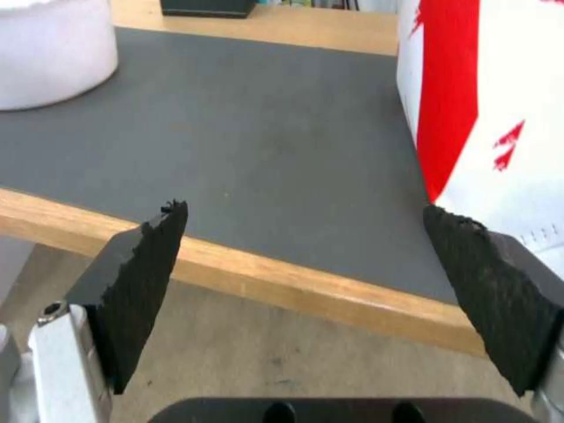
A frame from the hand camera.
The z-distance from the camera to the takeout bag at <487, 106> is 17 cm.
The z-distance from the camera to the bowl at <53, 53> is 34 cm.
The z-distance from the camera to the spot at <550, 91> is 15 cm.
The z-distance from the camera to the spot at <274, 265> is 23 cm.
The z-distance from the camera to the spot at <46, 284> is 115 cm.
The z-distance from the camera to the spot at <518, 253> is 9 cm.
